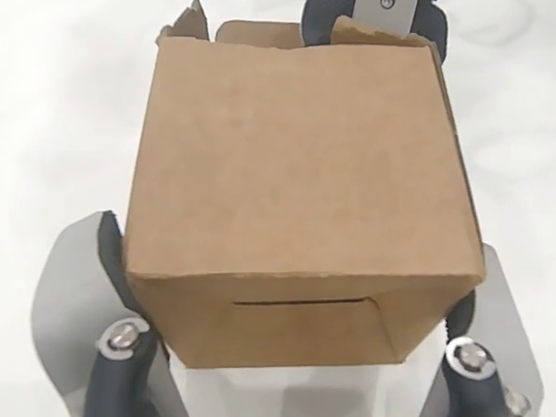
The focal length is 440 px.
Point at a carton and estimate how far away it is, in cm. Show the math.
Pixel: (302, 177)
Endpoints: (129, 203), (472, 203)
Apparent size = 472 - 129 = 343 px
True size: about 7.6 cm
Depth = focal length * true size / apparent size = 440 * 7.6 / 343 = 9.7 cm
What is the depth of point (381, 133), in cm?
10.7
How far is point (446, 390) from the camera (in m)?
0.083
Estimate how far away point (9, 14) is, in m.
0.253
